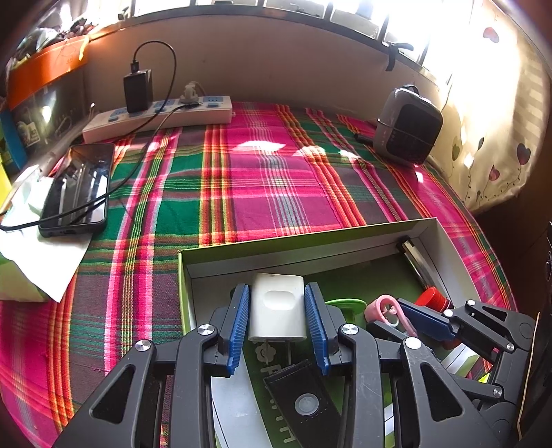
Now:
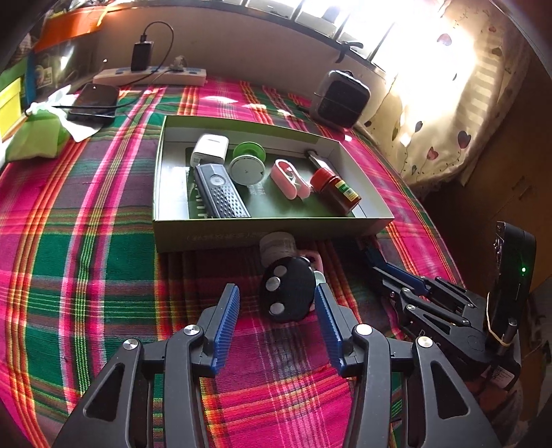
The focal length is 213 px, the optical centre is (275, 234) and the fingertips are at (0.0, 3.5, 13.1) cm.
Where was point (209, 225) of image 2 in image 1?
out of view
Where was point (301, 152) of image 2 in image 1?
[390, 243]
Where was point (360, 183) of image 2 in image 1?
[457, 280]
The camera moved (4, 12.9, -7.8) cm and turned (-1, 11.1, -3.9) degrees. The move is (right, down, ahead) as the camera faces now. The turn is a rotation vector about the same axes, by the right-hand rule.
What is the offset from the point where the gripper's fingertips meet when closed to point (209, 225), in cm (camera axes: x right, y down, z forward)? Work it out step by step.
Same point in image 1: out of view, so can't triangulate
Depth ≈ 12.8 cm
Right of the camera = (x - centre x) · depth / focal length = (209 - 275) · 12.8 / 213 = -4.0 cm
Down from the camera = (y - centre y) · depth / focal length = (225 - 234) · 12.8 / 213 = -0.5 cm
Offset = (right, down, depth) - fingertips = (-4.0, -0.5, 12.8) - (0.0, 3.5, 13.1) = (-4.0, -4.0, -0.3) cm
Between the fingers? no
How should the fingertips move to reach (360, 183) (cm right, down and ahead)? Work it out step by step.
Same point in image 1: (457, 280)
Lens distortion: too large to triangulate
Depth ≈ 26.5 cm
Right of the camera ≈ 11.4 cm
Down from the camera ≈ -6.8 cm
Offset = (right, down, depth) - fingertips = (11.4, -6.8, 26.5) - (0.0, 3.5, 13.1) = (11.4, -10.3, 13.4) cm
Between the fingers? no
